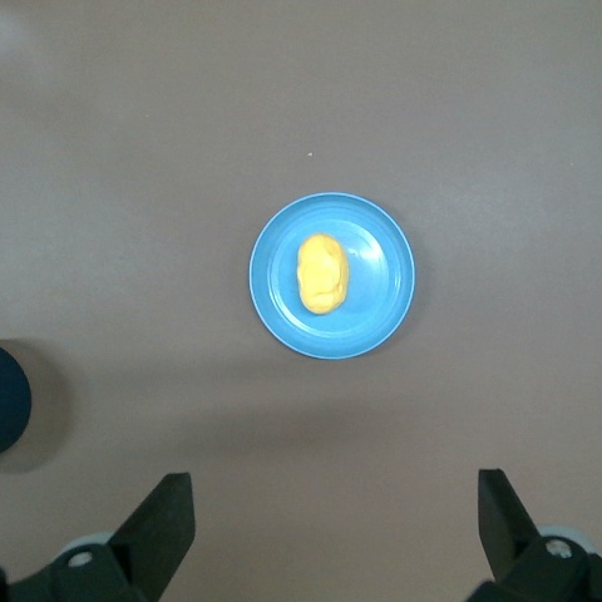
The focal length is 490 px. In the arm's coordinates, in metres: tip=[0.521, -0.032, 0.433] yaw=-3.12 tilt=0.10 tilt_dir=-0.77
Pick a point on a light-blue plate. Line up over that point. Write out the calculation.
Light-blue plate: pixel (374, 307)
Where the gripper would land: (380, 336)
Error right in the image ≈ -0.007 m
Error up in the image ≈ 0.033 m
Image right, in the arm's axes = (cos(yaw), sin(yaw)) = (cos(-3.12), sin(-3.12)) = (-1.000, -0.022)
Image up, in the arm's axes = (-sin(yaw), cos(yaw)) = (0.022, -1.000)
Move = error right × image right + error up × image up = -0.007 × (-1.000, -0.022) + 0.033 × (0.022, -1.000) = (0.008, -0.033) m
Goal = tip + move = (0.521, -0.032) + (0.008, -0.033) = (0.529, -0.065) m
Length of the move = √(0.008² + (-0.033)²) = 0.034 m
Lined up before moving (within 0.02 m)? 0.034 ≥ 0.02, so no
